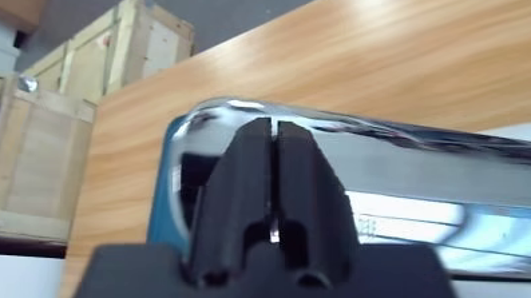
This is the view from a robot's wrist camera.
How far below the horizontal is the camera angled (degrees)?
46
